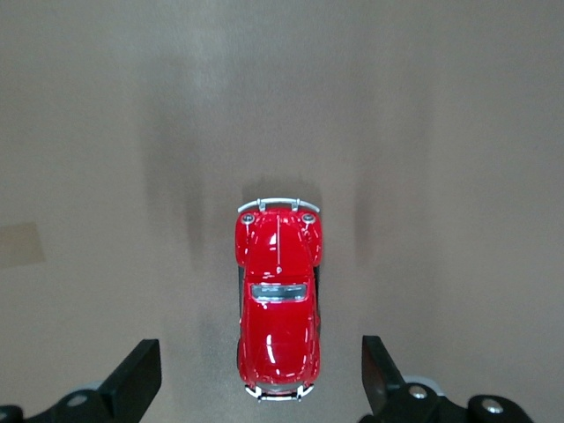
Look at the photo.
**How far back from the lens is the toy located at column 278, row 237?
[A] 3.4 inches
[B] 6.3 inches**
B

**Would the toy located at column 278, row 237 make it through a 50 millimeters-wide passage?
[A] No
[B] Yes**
B

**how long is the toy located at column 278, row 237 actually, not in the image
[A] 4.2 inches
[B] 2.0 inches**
A

